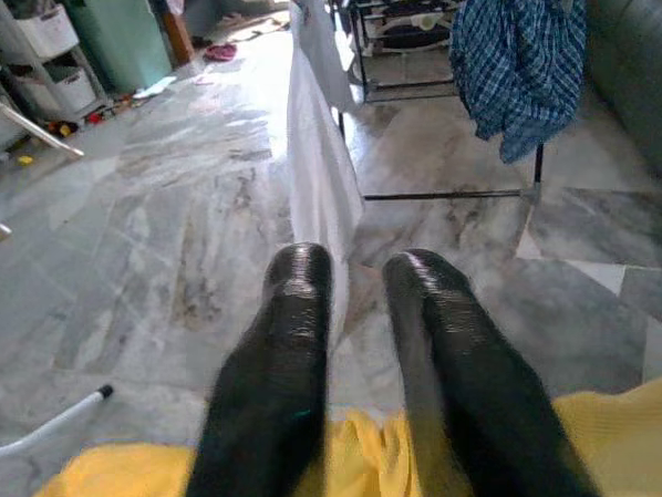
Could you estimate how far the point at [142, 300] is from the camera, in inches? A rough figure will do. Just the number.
49
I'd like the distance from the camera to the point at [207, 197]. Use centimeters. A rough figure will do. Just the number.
153
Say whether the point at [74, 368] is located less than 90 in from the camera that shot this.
yes
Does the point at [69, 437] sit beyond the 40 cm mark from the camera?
yes
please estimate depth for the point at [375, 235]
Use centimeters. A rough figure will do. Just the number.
128
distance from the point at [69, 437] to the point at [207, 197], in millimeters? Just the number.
824
